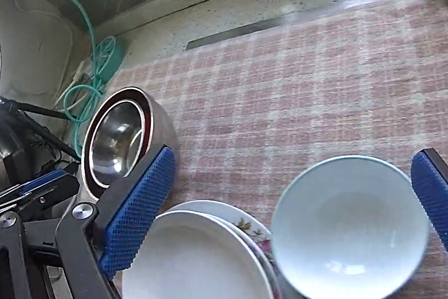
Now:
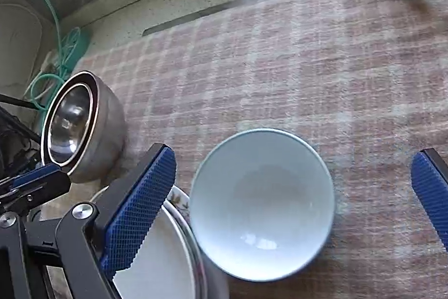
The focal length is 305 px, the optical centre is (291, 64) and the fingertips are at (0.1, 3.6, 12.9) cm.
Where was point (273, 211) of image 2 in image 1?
[360, 237]
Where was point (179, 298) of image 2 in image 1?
out of view
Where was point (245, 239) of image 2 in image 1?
[331, 266]
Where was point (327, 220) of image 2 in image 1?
[420, 244]
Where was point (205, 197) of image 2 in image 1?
[288, 226]
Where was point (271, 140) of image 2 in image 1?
[357, 166]
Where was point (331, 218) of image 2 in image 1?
[424, 242]
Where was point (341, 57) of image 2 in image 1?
[413, 78]
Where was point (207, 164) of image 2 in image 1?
[289, 193]
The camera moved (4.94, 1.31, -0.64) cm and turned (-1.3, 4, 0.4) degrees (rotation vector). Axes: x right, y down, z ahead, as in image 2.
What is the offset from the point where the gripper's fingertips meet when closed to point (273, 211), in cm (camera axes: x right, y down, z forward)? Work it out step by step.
Match in image 1: (360, 237)
Lens distortion: too large to triangulate
Estimated depth ≈ 22.1 cm
Right of the camera ≈ -1.4 cm
Down from the camera ≈ 11.6 cm
From the fingertips = (right, down, depth) − fingertips = (-1.4, 11.6, 22.1) − (0.1, 3.6, 12.9) = (-1.5, 8.0, 9.2) cm
Would the fingertips close on that exact spot? no
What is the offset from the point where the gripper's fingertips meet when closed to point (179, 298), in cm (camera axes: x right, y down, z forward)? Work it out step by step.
Match in image 1: out of view, so can't triangulate
Estimated depth ≈ 20.0 cm
Right of the camera ≈ -10.1 cm
Down from the camera ≈ 21.2 cm
From the fingertips = (right, down, depth) − fingertips = (-10.1, 21.2, 20.0) − (0.1, 3.6, 12.9) = (-10.2, 17.6, 7.1) cm
Would the fingertips close on that exact spot? no
